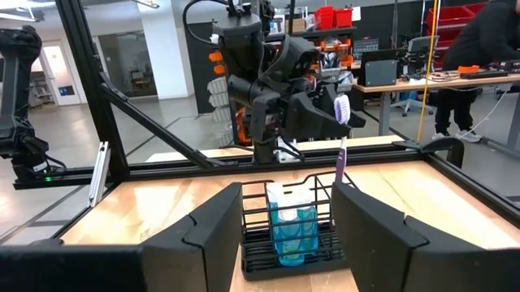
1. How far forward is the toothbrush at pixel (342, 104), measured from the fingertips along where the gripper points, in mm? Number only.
215
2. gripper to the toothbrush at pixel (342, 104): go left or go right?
right
